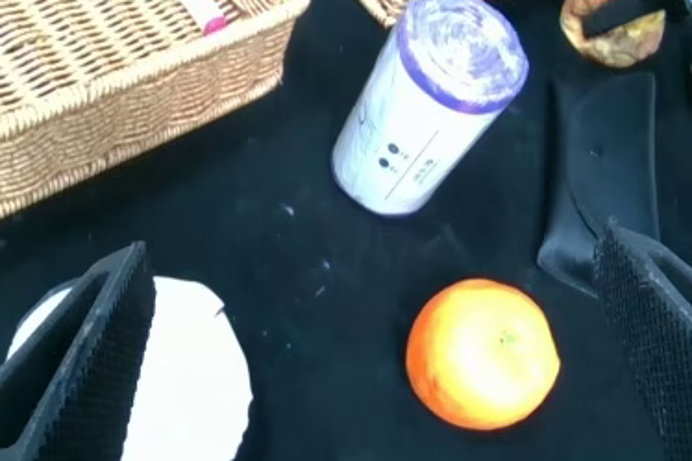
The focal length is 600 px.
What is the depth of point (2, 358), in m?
0.265
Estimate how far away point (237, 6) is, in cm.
35.2
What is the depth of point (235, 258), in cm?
31.5
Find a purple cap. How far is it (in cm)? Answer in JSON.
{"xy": [461, 54], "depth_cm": 26.1}
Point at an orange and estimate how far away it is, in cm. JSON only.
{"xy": [481, 356], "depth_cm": 28.1}
